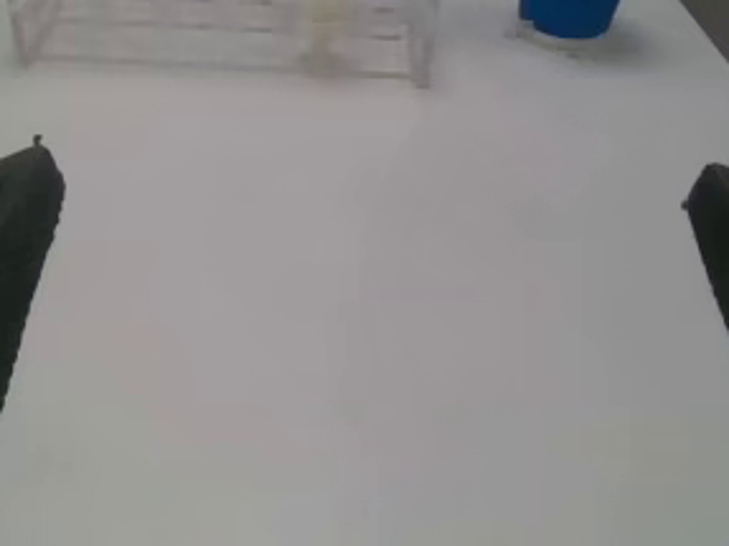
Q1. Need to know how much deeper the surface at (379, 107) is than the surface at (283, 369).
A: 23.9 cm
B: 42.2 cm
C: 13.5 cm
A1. C

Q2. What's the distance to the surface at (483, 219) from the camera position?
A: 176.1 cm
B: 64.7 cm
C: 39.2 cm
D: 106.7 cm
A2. C

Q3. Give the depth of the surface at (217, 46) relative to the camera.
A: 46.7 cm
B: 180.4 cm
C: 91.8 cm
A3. A

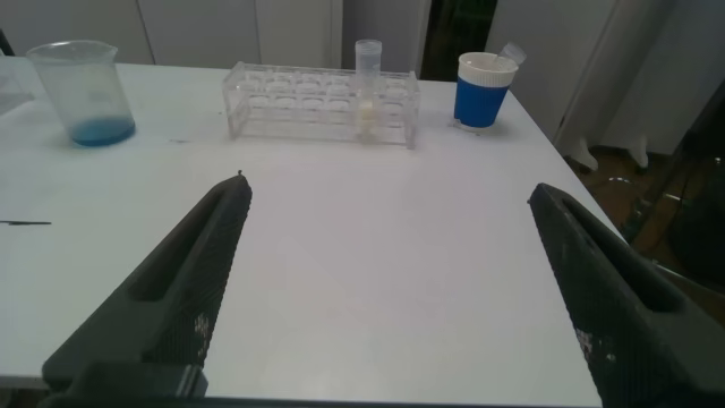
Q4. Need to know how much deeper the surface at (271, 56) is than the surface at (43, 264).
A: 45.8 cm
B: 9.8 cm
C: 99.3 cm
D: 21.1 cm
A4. C

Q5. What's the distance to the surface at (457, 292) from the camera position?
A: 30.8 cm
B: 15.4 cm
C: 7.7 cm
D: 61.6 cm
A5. A

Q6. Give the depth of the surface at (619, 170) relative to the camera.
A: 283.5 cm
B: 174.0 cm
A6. B

